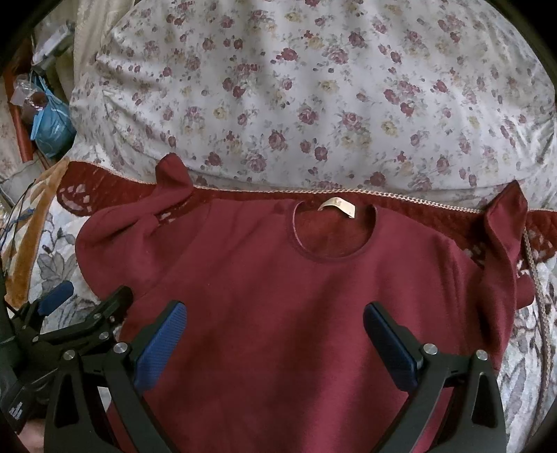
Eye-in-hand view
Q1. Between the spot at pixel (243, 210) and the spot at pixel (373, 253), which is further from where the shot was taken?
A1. The spot at pixel (243, 210)

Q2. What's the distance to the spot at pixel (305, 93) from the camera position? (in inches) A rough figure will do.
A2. About 10 inches

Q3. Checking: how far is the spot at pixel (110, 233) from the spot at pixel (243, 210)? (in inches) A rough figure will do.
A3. About 7 inches

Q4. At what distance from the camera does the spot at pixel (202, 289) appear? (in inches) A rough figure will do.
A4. About 8 inches

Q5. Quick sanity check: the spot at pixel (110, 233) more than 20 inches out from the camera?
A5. No

